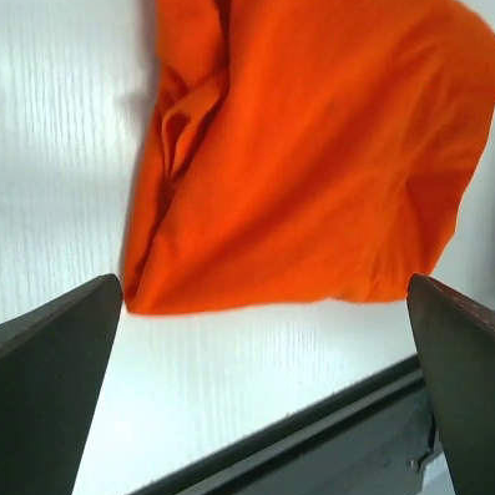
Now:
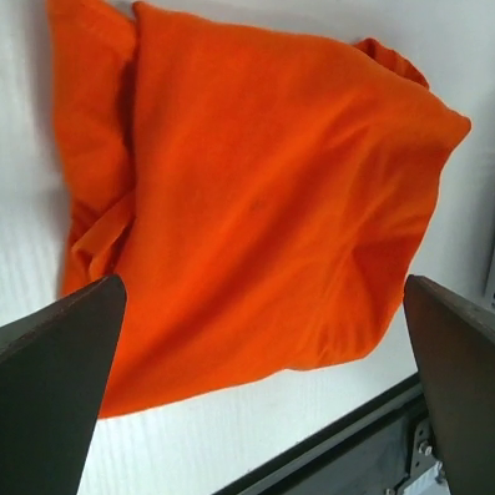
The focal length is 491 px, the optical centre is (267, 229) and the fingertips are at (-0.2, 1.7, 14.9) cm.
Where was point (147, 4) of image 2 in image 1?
out of view
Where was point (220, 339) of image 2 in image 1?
[288, 243]
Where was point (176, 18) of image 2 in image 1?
out of view
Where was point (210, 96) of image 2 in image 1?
out of view
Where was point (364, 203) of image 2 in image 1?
[424, 128]
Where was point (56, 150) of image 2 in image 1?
[154, 21]
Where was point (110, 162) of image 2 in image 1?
[206, 35]
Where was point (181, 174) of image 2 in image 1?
[269, 59]
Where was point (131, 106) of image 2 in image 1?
out of view
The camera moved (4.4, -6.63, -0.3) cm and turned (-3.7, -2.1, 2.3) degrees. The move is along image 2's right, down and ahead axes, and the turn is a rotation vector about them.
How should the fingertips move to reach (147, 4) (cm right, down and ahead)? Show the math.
In image 1: out of view, so can't triangulate
Depth by eye ~ 19.8 cm
Right of the camera = (x - centre x) * depth / focal length = (147 - 267) * 19.8 / 491 = -4.8 cm
Down from the camera = (y - centre y) * depth / focal length = (4 - 229) * 19.8 / 491 = -9.1 cm
Offset = (right, down, depth) - fingertips = (-4.8, -9.1, 19.8) - (-0.2, 1.7, 14.9) = (-4.6, -10.8, 4.9) cm
Would the fingertips close on that exact spot? no
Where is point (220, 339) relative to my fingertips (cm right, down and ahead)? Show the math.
In image 1: (288, 243)
Lens distortion: small
Corrected for the turn = (288, 243) rotated by (3.7, 2.1, -2.3) degrees = (306, 210)
Disparity in y = 210 - 339 = -129 px
Pixels from centre = 210 - 229 = -19 px
Depth = (focal length * move down - pixels from centre * move ahead) / disparity = (491 * (-6.63) - (-19) * (-0.3)) / (-129) = (-3255.33 - 5.7) / (-129) = -3261.03 / (-129) = 25.3 cm
Right of the camera = (x - centre x) * depth / focal length = (220 - 267) * 25.3 / 491 = -2.4 cm
Down from the camera = (y - centre y) * depth / focal length = (339 - 229) * 25.3 / 491 = 5.7 cm
Offset = (right, down, depth) - fingertips = (-2.4, 5.7, 25.3) - (-0.2, 1.7, 14.9) = (-2.2, 4.0, 10.4) cm
Would the fingertips close on that exact spot? no
